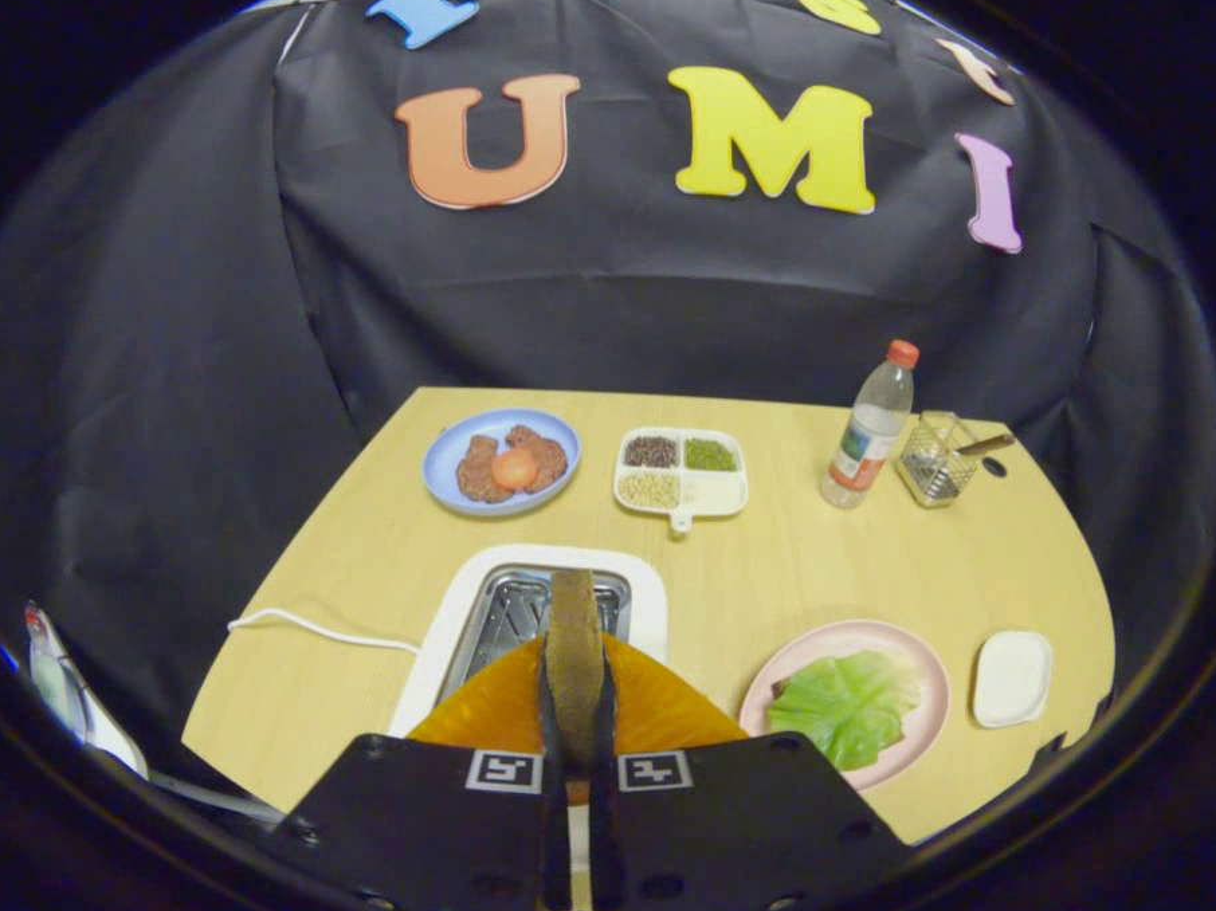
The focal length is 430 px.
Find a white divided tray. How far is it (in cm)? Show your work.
Pixel: (712, 491)
Edges: (615, 475), (746, 486)
Span in the image = sqrt((746 - 615)**2 + (486 - 475)**2) = 131 px
Physical span ~ 16.3 cm
Depth = focal length * physical span / span in the image = 430 * 16.3 / 131 = 53.5 cm
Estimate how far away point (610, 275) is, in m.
0.680
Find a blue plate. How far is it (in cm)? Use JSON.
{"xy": [497, 421], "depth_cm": 61.5}
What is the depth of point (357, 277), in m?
0.676
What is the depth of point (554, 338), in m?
0.756
